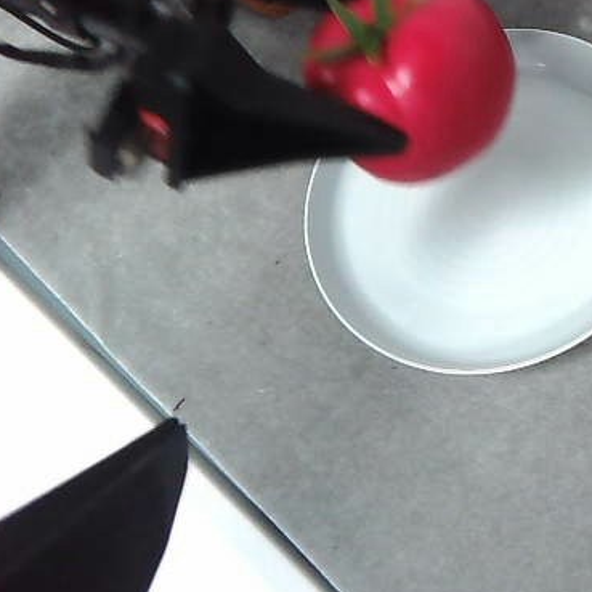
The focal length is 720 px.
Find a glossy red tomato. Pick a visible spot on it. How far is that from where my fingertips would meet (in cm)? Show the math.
Where the fingertips would meet: at (410, 439), depth: about 12.3 cm
Glossy red tomato: at (429, 66), depth: about 24.3 cm
Ahead = object depth - fingertip depth = 24.3 - 12.3 = 12.0 cm
Right of the fingertips: about 0.7 cm
Down from the fingertips: about -9.7 cm
Total distance = sqrt(ahead^2 + right^2 + down^2) = sqrt(12.0^2 + 0.7^2 + (-9.7)^2) = 15.4 cm
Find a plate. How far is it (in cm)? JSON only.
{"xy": [482, 268], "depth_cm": 35.3}
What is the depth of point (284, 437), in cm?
35.9
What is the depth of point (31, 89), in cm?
52.1
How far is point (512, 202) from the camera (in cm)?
36.0
